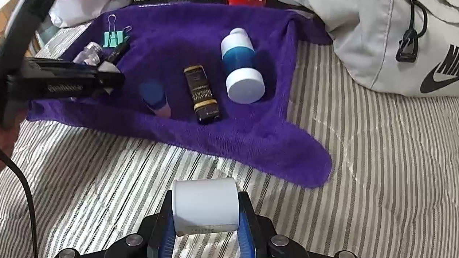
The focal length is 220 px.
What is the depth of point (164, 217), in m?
0.09
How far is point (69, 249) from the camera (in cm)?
6.7
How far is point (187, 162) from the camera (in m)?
0.20
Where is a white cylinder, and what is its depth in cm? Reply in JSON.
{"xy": [205, 205], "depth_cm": 10.2}
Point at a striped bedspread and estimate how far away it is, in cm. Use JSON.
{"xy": [387, 191], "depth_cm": 15.5}
